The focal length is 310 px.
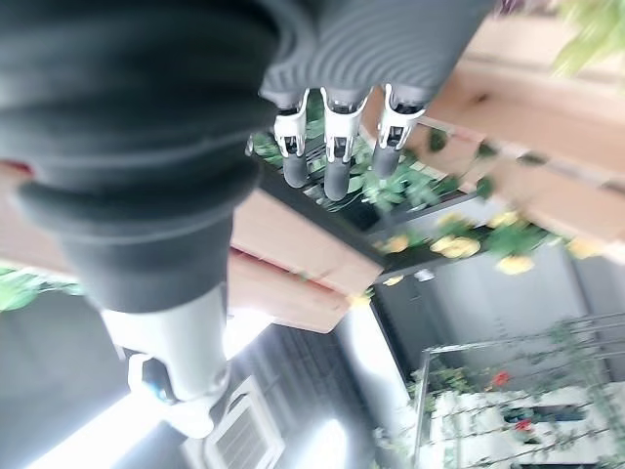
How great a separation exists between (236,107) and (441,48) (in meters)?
0.06

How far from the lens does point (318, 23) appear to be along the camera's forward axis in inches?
2.72

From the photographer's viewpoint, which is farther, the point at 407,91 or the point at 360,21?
the point at 407,91

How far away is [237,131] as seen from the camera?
0.06m

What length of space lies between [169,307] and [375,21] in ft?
0.29

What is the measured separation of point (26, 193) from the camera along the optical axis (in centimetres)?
6.1

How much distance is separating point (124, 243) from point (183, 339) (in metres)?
0.04

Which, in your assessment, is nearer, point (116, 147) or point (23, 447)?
point (116, 147)

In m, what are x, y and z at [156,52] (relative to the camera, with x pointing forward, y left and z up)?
(0.049, 0.022, 0.031)

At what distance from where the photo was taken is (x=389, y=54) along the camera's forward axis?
8.2 centimetres

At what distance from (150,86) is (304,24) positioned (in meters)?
0.04

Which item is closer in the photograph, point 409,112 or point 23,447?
point 409,112

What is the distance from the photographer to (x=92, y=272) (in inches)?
2.94

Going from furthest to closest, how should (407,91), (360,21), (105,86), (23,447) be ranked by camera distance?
(23,447) > (407,91) > (360,21) > (105,86)

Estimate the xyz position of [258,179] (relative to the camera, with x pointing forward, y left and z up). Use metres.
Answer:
(0.079, 0.010, 0.018)

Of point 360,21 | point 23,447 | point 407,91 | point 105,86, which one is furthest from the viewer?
point 23,447

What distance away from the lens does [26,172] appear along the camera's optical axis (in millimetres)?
202

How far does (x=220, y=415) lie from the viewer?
0.15 metres

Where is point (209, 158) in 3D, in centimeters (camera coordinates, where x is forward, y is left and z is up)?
(6.5, 1.9, 1.9)

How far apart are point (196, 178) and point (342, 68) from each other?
5.2cm

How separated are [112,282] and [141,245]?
14mm

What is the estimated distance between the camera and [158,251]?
0.07 meters

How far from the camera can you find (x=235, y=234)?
36.0cm
